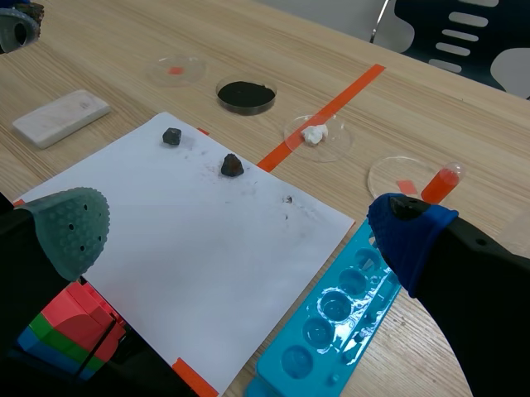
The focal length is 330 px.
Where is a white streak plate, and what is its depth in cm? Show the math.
Position in the image: (62, 117)
Edges: (22, 137), (100, 98)
Apparent size = sqrt((100 - 22)^2 + (137 - 98)^2) = 87 px
Physical size: about 10.4 cm
Distance = focal length * physical size / apparent size = 330 * 10.4 / 87 = 39.4 cm
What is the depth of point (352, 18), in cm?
112.5
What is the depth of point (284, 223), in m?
0.337
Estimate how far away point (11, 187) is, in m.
0.351
